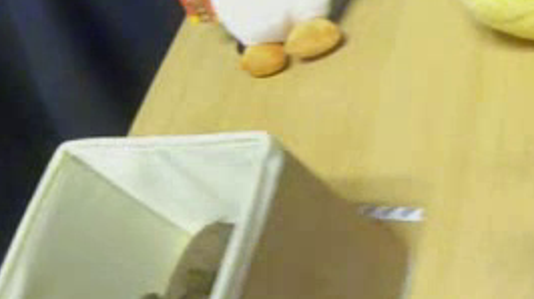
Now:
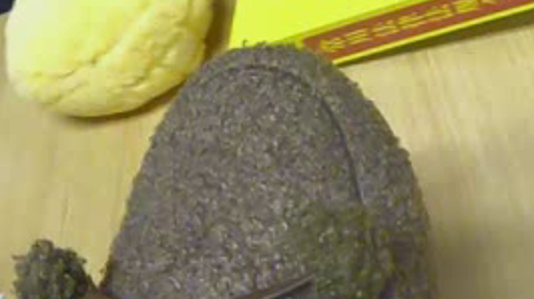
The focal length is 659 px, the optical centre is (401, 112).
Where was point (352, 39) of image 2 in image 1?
out of view
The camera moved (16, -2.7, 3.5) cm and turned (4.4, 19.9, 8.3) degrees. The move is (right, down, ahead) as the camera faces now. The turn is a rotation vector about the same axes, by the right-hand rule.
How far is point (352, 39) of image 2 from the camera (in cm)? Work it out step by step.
In image 1: out of view, so can't triangulate
Depth: about 42.1 cm
